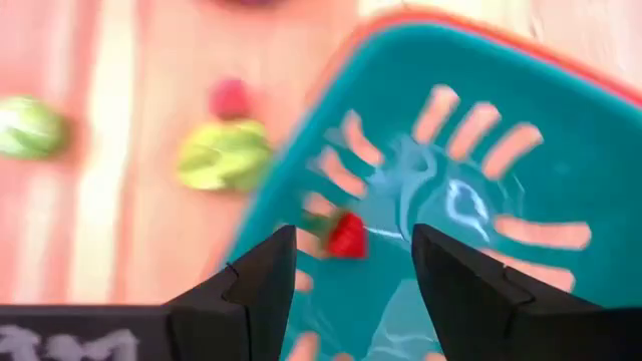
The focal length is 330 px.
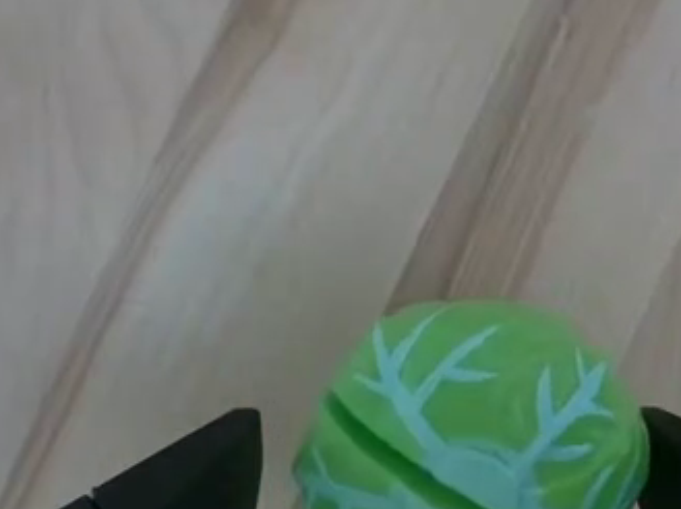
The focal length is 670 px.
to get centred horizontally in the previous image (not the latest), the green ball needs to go right.
